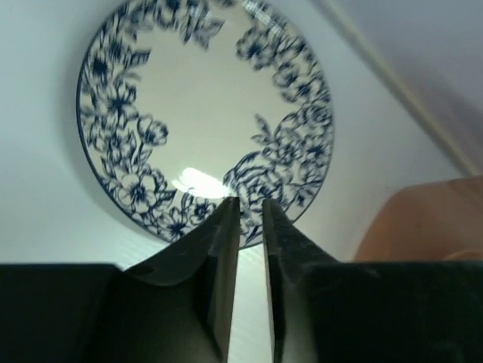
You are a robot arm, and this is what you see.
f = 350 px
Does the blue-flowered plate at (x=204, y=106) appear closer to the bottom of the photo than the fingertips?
no
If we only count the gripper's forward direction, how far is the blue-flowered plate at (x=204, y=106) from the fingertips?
13.6cm
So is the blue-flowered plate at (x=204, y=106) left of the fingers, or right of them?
left
